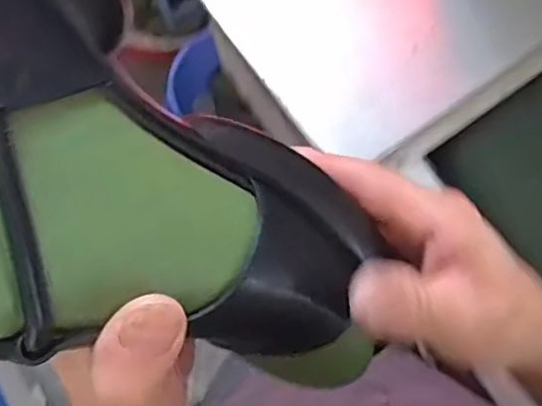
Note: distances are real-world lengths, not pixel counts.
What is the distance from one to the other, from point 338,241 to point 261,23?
1.541ft

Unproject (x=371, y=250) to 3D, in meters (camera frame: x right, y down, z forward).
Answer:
(0.041, 0.019, 0.251)

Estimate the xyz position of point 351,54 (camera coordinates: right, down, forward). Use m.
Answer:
(0.086, -0.159, 0.644)

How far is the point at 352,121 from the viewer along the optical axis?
25.15 inches

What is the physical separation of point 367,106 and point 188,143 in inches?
17.63

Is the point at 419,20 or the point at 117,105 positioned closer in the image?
the point at 117,105

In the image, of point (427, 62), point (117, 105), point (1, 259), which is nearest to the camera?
point (1, 259)

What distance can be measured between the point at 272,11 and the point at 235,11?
4.1cm

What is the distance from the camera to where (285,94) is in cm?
63.6

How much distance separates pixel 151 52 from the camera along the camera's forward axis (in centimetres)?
131.4

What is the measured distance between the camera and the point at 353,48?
2.115ft

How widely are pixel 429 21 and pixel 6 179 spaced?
0.57m

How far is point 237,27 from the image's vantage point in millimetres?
658

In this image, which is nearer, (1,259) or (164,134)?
(1,259)

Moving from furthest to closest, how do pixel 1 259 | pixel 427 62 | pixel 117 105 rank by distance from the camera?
1. pixel 427 62
2. pixel 117 105
3. pixel 1 259

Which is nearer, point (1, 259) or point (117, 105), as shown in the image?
point (1, 259)

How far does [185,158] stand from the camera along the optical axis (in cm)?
21.9

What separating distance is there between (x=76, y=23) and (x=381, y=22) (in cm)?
50.3

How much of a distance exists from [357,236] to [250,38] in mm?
452

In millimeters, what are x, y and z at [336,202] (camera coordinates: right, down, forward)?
(26, -1, 247)

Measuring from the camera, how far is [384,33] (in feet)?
2.11

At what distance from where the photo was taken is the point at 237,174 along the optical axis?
227 mm

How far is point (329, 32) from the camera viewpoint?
65.0cm
